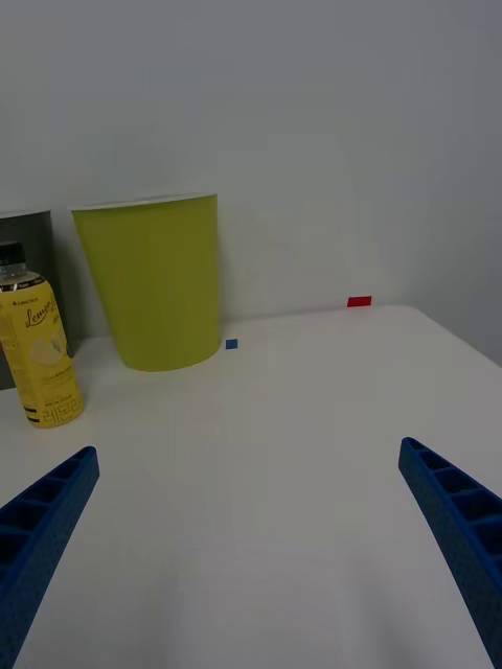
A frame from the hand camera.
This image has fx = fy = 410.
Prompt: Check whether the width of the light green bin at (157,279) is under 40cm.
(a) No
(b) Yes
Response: (b)

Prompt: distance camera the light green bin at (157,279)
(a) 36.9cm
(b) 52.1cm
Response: (b)

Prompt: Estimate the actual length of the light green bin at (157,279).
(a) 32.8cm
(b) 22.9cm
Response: (b)

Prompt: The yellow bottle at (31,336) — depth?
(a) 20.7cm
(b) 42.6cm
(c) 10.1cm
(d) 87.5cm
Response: (b)

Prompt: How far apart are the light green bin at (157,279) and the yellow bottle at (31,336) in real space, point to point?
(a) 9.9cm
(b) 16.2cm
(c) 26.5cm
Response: (b)

